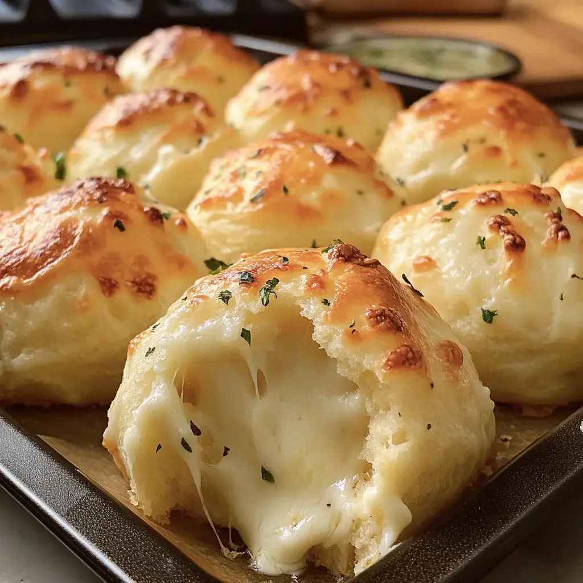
> Depth ordering question: the golden brown bread roll at (302, 409) in front of the green dipping sauce relative to the camera?
Yes.
> What is the depth value of point (387, 473)? Tell me briefly.
Approximately 22.1 centimetres.
> what is distance of point (233, 66) to the camera
Tell me briefly.
Maybe 44.5 centimetres.
